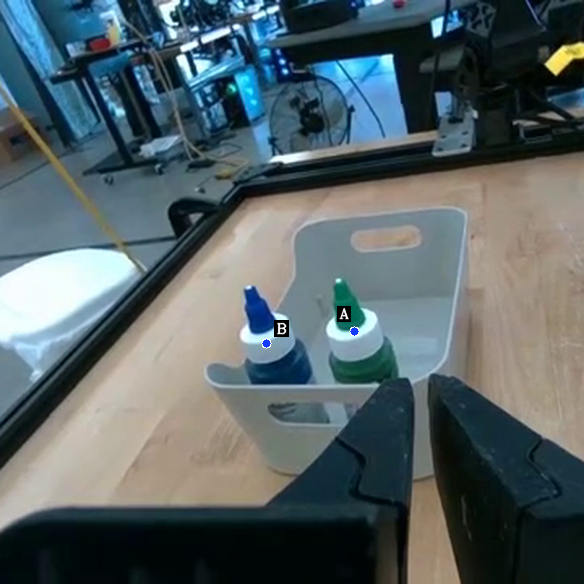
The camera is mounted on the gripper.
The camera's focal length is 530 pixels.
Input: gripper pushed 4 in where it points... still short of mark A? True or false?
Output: true
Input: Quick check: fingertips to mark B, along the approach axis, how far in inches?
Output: The forward offset of mark B from the gripper's fingertips along the gripper's pointing direction is 6.1 in.
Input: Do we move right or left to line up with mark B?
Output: The lateral correction needed for mark B is to the left.
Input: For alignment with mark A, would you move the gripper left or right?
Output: Horizontally, mark A is offset from the gripper to the left.
